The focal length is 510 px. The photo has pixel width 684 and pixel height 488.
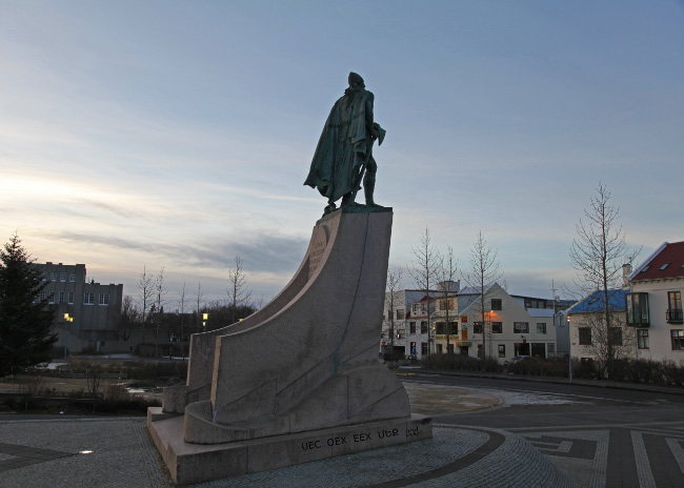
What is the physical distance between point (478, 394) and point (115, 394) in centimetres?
1530

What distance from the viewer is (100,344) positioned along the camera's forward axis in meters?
68.4

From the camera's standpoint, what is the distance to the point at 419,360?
57031mm

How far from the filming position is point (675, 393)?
2464 centimetres

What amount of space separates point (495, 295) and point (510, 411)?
138 feet

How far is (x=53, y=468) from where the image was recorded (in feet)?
22.1

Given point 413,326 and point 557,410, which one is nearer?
point 557,410

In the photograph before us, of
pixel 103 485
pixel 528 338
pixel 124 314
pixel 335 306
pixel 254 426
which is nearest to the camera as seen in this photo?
pixel 103 485

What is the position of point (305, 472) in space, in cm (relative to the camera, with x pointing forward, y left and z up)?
(661, 47, -296)

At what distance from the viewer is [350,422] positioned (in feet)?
26.2

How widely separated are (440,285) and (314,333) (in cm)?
4202

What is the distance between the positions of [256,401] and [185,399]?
271 cm

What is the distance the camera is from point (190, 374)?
938 cm

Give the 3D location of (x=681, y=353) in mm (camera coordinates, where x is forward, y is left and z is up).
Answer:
(36125, -23981, -7771)

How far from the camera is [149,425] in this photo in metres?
9.23

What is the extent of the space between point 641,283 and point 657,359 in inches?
221

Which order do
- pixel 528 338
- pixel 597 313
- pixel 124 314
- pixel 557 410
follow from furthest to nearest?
pixel 124 314 → pixel 528 338 → pixel 597 313 → pixel 557 410

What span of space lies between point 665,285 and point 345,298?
3689 cm

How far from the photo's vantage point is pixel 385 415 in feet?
27.6

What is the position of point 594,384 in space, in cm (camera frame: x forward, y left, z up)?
(2830, -1395, -778)

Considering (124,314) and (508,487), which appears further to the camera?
(124,314)

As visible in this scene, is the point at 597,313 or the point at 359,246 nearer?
the point at 359,246

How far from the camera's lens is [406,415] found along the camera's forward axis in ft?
28.2
